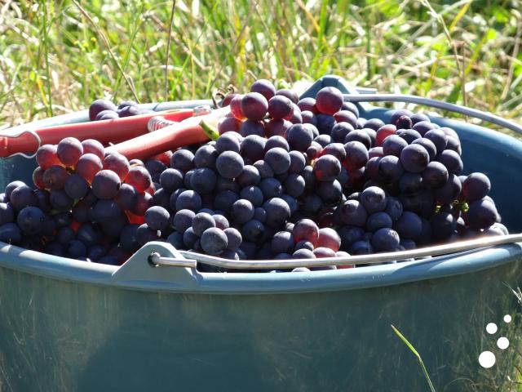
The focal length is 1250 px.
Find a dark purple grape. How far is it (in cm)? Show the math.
Position in the image: (481, 214)
Endpoints: (465, 220), (496, 208)
Size in the image = sqrt((496 - 465)^2 + (220 - 208)^2) = 33 px
Actual size: about 1.8 cm
Depth = focal length * actual size / size in the image = 1250 * 1.8 / 33 = 68.2 cm
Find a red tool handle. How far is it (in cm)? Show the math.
Position in the image: (169, 137)
Endpoints: (105, 150), (229, 111)
Size in the image = sqrt((229 - 105)^2 + (150 - 111)^2) = 130 px
Actual size: about 7.4 cm
Depth = focal length * actual size / size in the image = 1250 * 7.4 / 130 = 71.2 cm
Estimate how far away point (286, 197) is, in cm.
66.2
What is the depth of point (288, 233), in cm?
64.9
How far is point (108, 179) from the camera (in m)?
0.651
